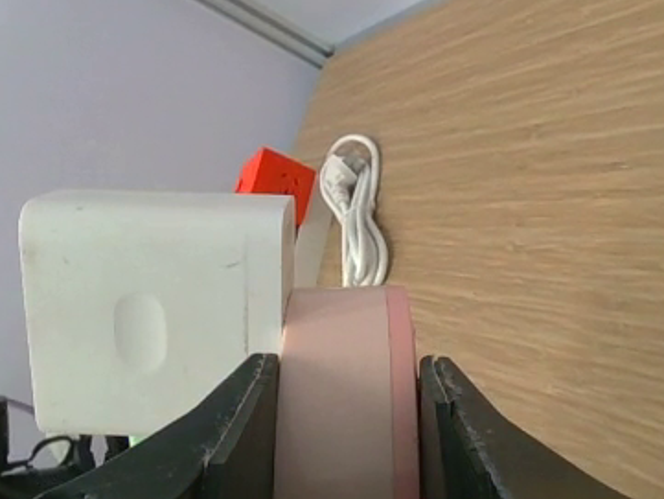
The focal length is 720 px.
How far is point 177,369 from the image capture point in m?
0.158

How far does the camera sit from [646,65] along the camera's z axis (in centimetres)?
40.6

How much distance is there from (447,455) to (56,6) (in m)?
0.875

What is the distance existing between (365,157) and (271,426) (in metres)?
0.575

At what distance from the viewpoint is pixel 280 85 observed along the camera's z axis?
0.966 m

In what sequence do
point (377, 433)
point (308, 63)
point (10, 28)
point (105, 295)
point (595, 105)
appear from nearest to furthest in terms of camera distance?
point (377, 433)
point (105, 295)
point (595, 105)
point (10, 28)
point (308, 63)

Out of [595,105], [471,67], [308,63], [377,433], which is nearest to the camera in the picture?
[377,433]

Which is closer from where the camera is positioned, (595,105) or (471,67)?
(595,105)

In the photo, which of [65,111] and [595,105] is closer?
[595,105]

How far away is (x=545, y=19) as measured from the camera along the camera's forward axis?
51.9 centimetres

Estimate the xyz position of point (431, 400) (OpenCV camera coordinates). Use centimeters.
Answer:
(1.8, 2.7, 12.8)

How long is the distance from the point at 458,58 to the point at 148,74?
1.443 ft

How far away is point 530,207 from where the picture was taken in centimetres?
44.9

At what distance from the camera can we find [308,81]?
0.980m

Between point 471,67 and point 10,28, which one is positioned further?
point 10,28

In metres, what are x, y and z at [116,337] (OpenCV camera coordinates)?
(-0.046, 0.019, 0.157)

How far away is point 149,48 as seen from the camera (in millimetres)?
899

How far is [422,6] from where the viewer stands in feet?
2.388

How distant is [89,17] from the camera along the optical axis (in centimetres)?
87.1

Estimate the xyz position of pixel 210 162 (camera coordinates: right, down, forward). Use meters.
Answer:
(-0.154, -0.109, 0.935)

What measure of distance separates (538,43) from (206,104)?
516 millimetres

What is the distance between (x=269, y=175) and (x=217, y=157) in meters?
0.270

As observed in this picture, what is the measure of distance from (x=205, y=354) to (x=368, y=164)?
1.733ft
